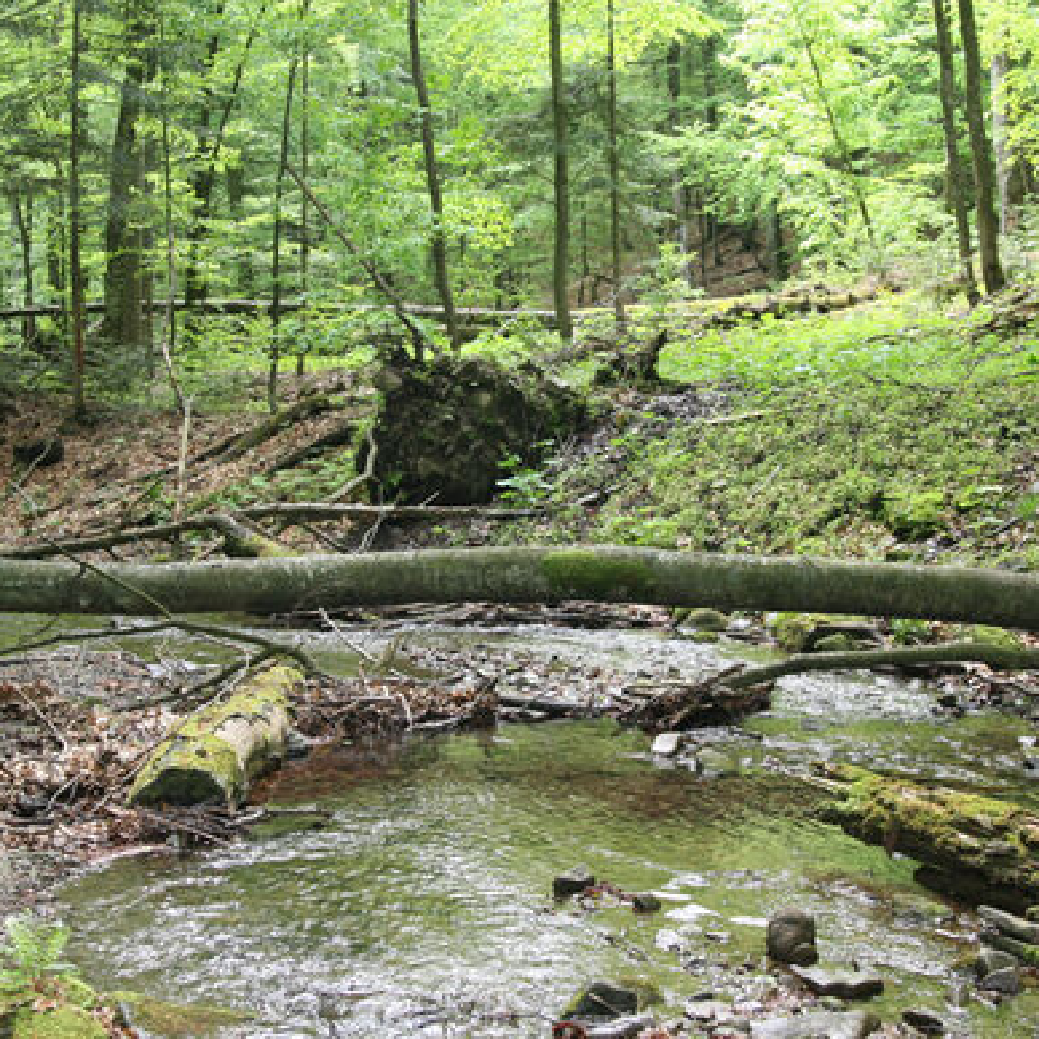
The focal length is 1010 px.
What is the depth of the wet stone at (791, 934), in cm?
394.7
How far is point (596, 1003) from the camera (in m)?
3.59
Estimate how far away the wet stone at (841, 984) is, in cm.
367.4
